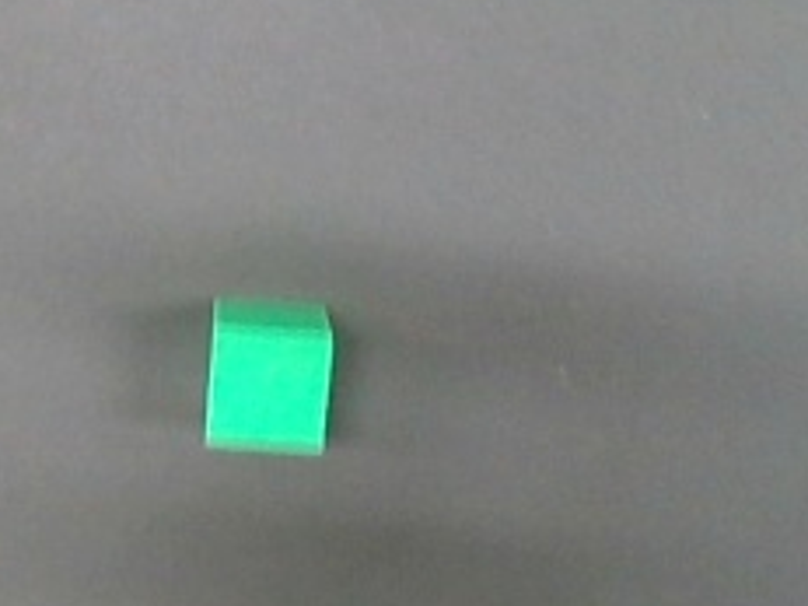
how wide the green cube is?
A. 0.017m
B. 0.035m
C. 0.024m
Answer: B. 0.035m
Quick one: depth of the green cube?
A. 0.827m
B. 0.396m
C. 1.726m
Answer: B. 0.396m
